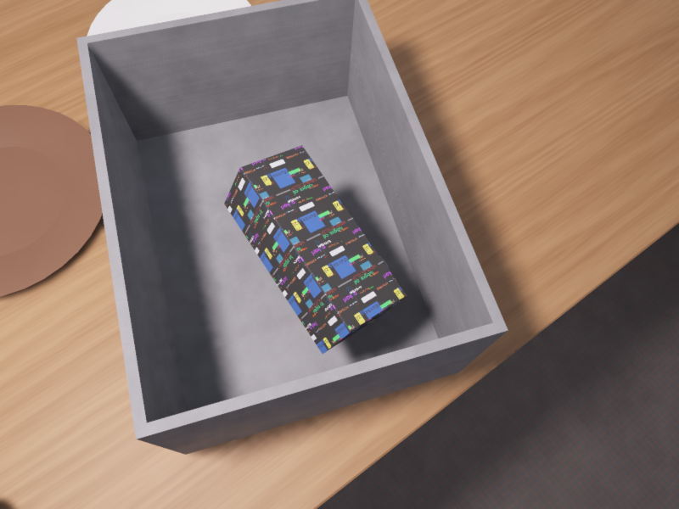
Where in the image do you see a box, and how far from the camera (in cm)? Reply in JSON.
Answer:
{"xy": [311, 246], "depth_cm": 49.8}

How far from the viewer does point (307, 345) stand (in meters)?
0.610

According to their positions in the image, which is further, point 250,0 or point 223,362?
point 250,0

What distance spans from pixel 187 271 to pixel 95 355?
132 millimetres

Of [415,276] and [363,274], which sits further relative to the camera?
[415,276]

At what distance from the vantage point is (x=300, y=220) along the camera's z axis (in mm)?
505

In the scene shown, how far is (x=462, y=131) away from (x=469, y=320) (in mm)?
324

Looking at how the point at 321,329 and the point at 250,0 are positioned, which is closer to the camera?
the point at 321,329

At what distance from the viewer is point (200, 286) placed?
63.3 centimetres

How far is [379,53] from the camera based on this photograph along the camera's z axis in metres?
0.566

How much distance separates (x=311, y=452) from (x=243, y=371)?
112mm

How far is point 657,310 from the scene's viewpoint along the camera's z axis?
1.542m

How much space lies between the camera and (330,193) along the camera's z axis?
53.3 centimetres

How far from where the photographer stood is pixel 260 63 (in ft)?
2.125

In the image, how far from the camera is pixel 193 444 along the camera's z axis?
0.519m

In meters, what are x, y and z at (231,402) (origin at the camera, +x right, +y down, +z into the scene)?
(-0.082, 0.112, 0.421)

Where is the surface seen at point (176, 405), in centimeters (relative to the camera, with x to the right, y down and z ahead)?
(-15.7, 14.7, 53.6)

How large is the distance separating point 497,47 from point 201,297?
1.789 feet
